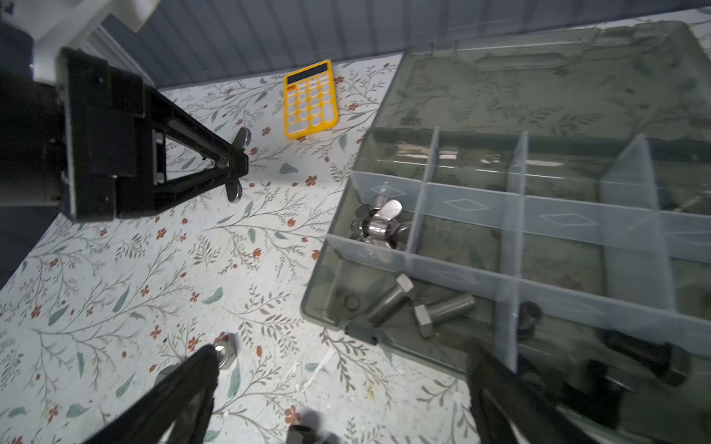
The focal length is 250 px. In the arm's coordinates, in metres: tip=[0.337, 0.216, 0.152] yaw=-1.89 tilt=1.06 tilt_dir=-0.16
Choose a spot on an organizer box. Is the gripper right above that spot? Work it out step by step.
Organizer box: at (321, 303)
Going straight down, the gripper lands at: (385, 374)
Offset right in the image: about -0.054 m
Offset up in the image: about 0.056 m
Image right, in the arm's axes = (cos(yaw), sin(yaw)) = (cos(-1.89), sin(-1.89)) = (-0.314, -0.949)
Image up, in the arm's axes = (-sin(yaw), cos(yaw)) = (0.949, -0.314)
Move = offset right * image right + offset up * image up = -0.054 * (-0.314, -0.949) + 0.056 * (0.949, -0.314) = (0.070, 0.034) m
Target = tip + move = (0.337, 0.216) + (0.070, 0.034) = (0.407, 0.250) m
Distance to move = sqrt(0.070^2 + 0.034^2) = 0.078 m
Lined up (within 0.02 m)? 0.078 >= 0.02, so no
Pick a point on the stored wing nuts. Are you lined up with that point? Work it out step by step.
Stored wing nuts: at (379, 225)
Going straight down, the gripper lands at: (385, 374)
Offset right in the image: about 0.010 m (as if seen from straight overhead; perspective puts the point's pixel left of the landing spot)
Offset up in the image: about 0.107 m
Image right, in the arm's axes = (cos(yaw), sin(yaw)) = (cos(-1.89), sin(-1.89)) = (-0.314, -0.949)
Image up, in the arm's axes = (-sin(yaw), cos(yaw)) = (0.949, -0.314)
Move = offset right * image right + offset up * image up = 0.010 * (-0.314, -0.949) + 0.107 * (0.949, -0.314) = (0.098, -0.043) m
Target = tip + move = (0.337, 0.216) + (0.098, -0.043) = (0.435, 0.173) m
Distance to move = sqrt(0.098^2 + (-0.043)^2) = 0.107 m
Lined up (within 0.02 m)? 0.107 >= 0.02, so no
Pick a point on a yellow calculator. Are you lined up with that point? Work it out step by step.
Yellow calculator: at (311, 100)
Going straight down, the gripper lands at: (385, 374)
Offset right in the image: about -0.077 m
Offset up in the image: about 0.345 m
Image right, in the arm's axes = (cos(yaw), sin(yaw)) = (cos(-1.89), sin(-1.89)) = (-0.314, -0.949)
Image up, in the arm's axes = (-sin(yaw), cos(yaw)) = (0.949, -0.314)
Move = offset right * image right + offset up * image up = -0.077 * (-0.314, -0.949) + 0.345 * (0.949, -0.314) = (0.352, -0.035) m
Target = tip + move = (0.337, 0.216) + (0.352, -0.035) = (0.689, 0.181) m
Distance to move = sqrt(0.352^2 + (-0.035)^2) = 0.354 m
Lined up (within 0.02 m)? 0.354 >= 0.02, so no
